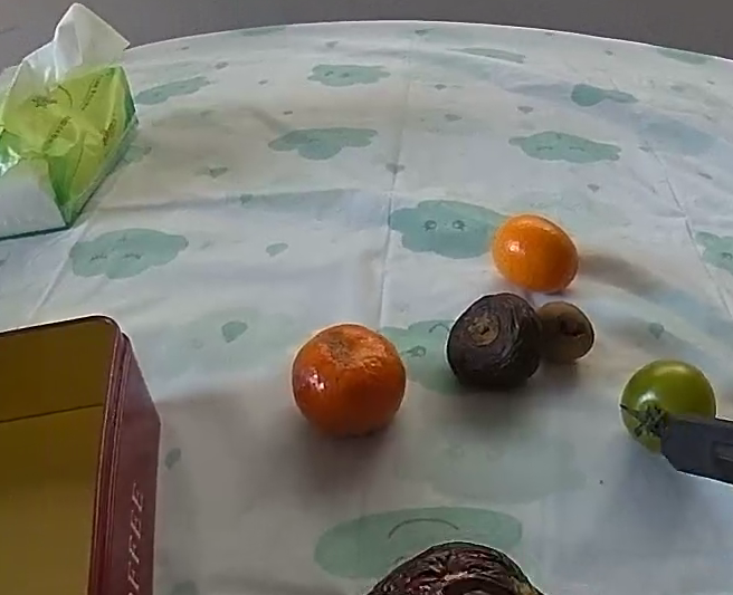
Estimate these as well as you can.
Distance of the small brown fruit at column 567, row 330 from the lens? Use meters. It's roughly 0.270 m from the lens.
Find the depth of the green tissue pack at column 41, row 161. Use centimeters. I'd say 37.0 cm.
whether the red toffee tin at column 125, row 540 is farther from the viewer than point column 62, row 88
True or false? False.
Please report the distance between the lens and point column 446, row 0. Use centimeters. That's 94.5 cm.
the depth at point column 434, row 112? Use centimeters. Around 47.8 cm.
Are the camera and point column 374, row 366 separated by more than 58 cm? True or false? False.
